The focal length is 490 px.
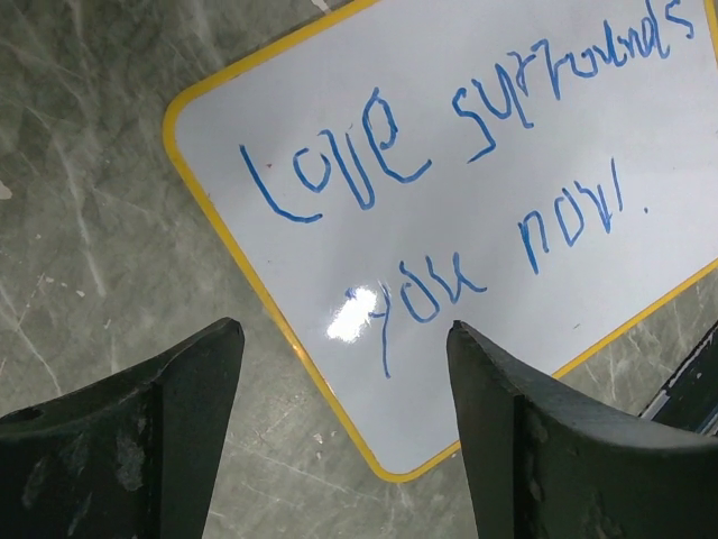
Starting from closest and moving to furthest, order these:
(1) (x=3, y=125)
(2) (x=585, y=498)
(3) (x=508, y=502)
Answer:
(2) (x=585, y=498) < (3) (x=508, y=502) < (1) (x=3, y=125)

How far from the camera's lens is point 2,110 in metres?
0.227

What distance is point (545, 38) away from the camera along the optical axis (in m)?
0.292

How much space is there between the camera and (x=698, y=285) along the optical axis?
1.225 ft

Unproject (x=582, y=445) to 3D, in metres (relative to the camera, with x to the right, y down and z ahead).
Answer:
(0.028, 0.022, 0.060)

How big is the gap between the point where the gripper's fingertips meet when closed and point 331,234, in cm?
13.9

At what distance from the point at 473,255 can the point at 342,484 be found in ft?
0.574

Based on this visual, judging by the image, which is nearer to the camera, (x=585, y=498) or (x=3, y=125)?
(x=585, y=498)

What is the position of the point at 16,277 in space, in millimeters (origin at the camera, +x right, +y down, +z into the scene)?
(-173, 4, 243)

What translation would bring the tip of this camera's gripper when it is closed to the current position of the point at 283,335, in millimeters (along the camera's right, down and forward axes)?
(-40, 21, 139)

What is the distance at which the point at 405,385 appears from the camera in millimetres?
317

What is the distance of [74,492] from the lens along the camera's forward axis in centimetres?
6.4

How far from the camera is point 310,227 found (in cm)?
27.8

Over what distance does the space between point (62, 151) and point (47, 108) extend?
20 mm

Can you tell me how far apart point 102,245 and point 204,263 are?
0.170ft

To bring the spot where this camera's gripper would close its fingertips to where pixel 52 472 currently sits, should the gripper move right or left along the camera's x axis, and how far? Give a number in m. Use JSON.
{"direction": "left", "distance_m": 0.033}

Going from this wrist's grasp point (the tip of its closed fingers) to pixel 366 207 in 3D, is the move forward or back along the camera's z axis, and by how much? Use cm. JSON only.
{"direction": "forward", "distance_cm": 13.4}

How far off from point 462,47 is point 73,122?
212mm

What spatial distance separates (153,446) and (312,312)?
0.203 m

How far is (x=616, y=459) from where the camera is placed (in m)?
0.052

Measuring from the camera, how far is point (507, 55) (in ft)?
0.943

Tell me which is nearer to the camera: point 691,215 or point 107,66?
point 107,66

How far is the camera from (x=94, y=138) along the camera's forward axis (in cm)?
24.0

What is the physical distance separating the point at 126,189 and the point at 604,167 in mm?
294

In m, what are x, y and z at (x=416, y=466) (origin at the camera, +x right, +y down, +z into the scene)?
(0.040, 0.136, 0.333)

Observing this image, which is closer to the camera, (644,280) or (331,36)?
(331,36)

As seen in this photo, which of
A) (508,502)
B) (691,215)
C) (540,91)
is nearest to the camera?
(508,502)
